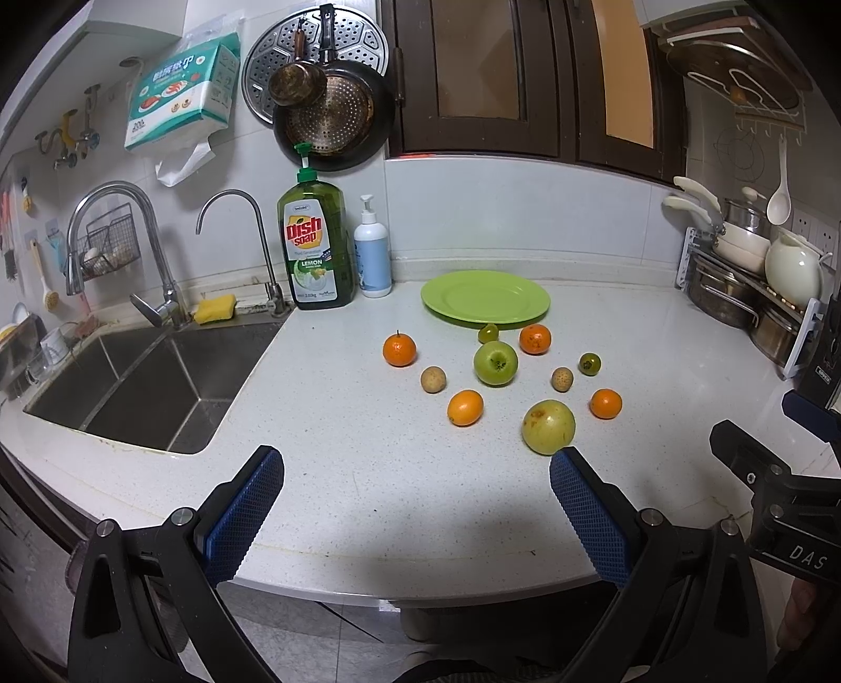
[request] If I flick the yellow-green apple seen at (548, 426) sideways toward whichever left-or-right border of the image is farthest, does it go left or right?
A. left
B. right
[reply] A.
[request] Suppose the image is mirrored top-to-bottom; is the dish soap bottle seen at (314, 252) then positioned lower in it than the yellow-green apple seen at (548, 426)?
A. yes
B. no
[reply] A.
[request] If you tore the picture into two strips with a vertical tear separating the stemmed tangerine seen at (400, 350) from the yellow-green apple seen at (548, 426), which strip would the stemmed tangerine seen at (400, 350) be on, the left or right strip?
A. left
B. right
[reply] A.
[request] Suppose a lens blur is added that grows stronger with distance from the camera. Which of the yellow-green apple seen at (548, 426) or the dish soap bottle seen at (314, 252) would be less blurred?
A. the yellow-green apple
B. the dish soap bottle
[reply] A.
